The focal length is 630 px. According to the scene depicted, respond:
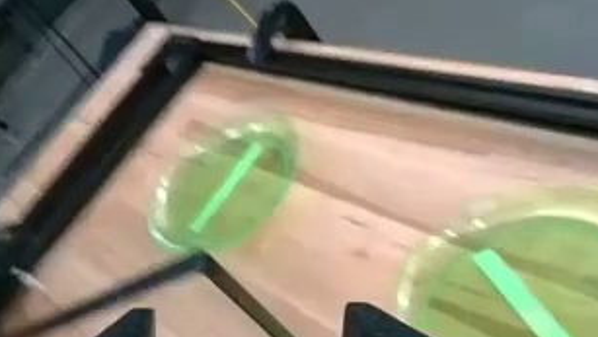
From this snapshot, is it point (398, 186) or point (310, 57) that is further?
point (310, 57)

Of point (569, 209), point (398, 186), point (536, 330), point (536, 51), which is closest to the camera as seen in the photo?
point (536, 330)

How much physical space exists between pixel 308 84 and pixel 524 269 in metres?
0.28

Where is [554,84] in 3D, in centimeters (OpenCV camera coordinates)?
(16.1, -5.3, 44.7)

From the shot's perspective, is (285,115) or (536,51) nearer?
(285,115)

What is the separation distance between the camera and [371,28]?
215.5cm

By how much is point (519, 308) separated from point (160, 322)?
0.27 meters

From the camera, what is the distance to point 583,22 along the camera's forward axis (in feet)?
5.66

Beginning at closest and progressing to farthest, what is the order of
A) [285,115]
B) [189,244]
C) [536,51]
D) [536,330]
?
[536,330]
[189,244]
[285,115]
[536,51]

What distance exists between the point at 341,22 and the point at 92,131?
5.329ft

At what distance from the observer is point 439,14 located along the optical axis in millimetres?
2024

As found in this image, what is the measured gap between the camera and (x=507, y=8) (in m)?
1.90

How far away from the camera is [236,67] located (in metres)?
0.69

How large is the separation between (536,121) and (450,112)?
0.06 metres

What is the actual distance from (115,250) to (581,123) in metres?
0.40

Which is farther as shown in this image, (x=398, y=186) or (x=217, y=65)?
(x=217, y=65)

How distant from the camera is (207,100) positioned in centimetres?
67.7

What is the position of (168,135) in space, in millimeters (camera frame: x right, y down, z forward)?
(-141, -36, 674)

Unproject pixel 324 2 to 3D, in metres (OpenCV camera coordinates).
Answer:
(0.077, -0.595, 2.402)

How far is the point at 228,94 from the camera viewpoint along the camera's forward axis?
26.08 inches

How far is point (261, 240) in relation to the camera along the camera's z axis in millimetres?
506

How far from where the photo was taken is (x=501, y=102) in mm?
460

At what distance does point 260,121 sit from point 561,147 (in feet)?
0.88
